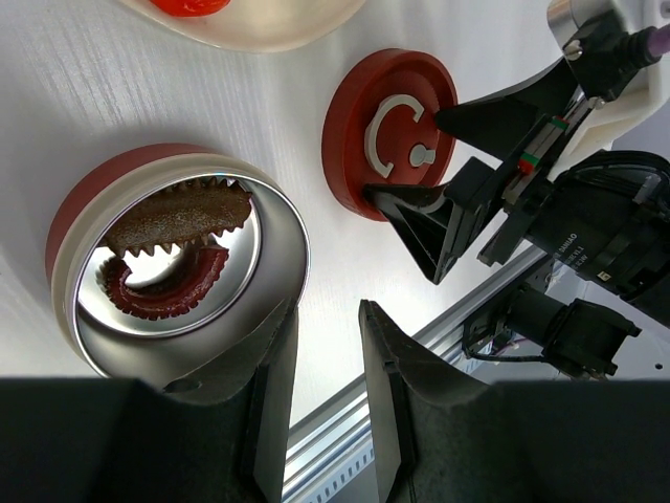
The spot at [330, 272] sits 309 millimeters from the camera.
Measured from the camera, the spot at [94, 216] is 148 millimeters away.
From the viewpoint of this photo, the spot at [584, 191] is 189 millimeters away.
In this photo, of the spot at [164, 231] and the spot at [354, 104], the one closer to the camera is the spot at [164, 231].
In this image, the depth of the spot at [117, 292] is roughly 196 millimeters.
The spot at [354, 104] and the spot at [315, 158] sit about 41 millimeters from each other.
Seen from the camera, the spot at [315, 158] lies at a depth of 259 millimeters.
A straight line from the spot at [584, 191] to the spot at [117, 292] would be 227 millimeters long.
